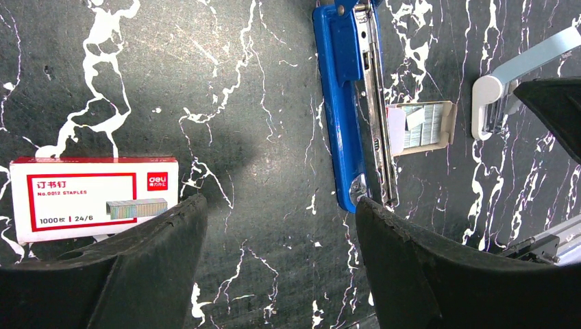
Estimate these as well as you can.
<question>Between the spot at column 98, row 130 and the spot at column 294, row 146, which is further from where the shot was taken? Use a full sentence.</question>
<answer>Between the spot at column 98, row 130 and the spot at column 294, row 146, the one that lies farther from the camera is the spot at column 294, row 146.</answer>
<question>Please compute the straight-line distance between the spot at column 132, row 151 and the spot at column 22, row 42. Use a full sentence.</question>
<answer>The distance separating the spot at column 132, row 151 and the spot at column 22, row 42 is roughly 6.4 centimeters.</answer>
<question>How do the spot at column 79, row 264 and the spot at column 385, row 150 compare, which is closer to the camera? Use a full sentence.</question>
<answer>Depth-wise, of the spot at column 79, row 264 and the spot at column 385, row 150, the nearer is the spot at column 79, row 264.</answer>
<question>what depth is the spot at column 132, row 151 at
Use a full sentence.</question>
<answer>Measured from the camera, the spot at column 132, row 151 is 15.8 centimeters away.</answer>
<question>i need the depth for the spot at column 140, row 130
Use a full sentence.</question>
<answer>From the lens, the spot at column 140, row 130 is about 15.7 centimeters away.</answer>
